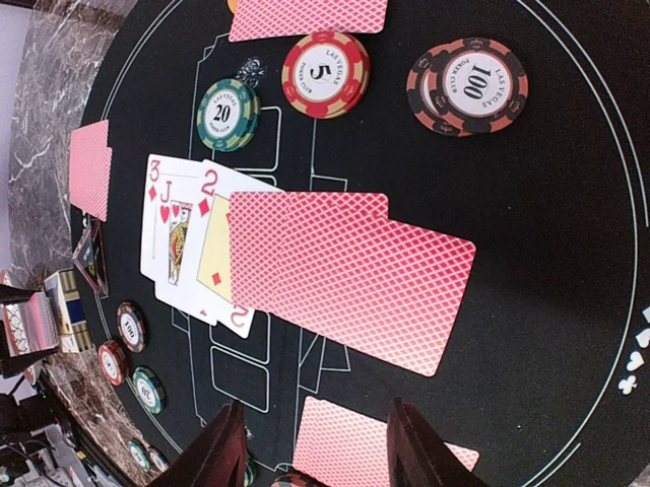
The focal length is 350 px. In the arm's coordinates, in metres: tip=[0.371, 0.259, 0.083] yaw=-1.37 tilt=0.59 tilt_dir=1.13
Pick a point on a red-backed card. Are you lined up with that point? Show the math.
Red-backed card: pixel (341, 450)
Spot straight below the gripper: (386, 344)
Gap right in the picture ≈ -0.022 m
Gap up in the picture ≈ -0.071 m
Picture right, in the arm's axes = (cos(yaw), sin(yaw)) = (cos(-1.37), sin(-1.37)) = (0.199, -0.980)
Picture up, in the arm's axes = (-sin(yaw), cos(yaw)) = (0.980, 0.199)
Move = gap right × picture right + gap up × picture up = -0.022 × (0.199, -0.980) + (-0.071) × (0.980, 0.199) = (-0.074, 0.007) m
Target = tip + move = (0.371, 0.259) + (-0.074, 0.007) = (0.297, 0.266) m
Length of the move = √((-0.074)² + 0.007²) = 0.074 m
Lined up (within 0.02 m)? 0.074 ≥ 0.02, so no
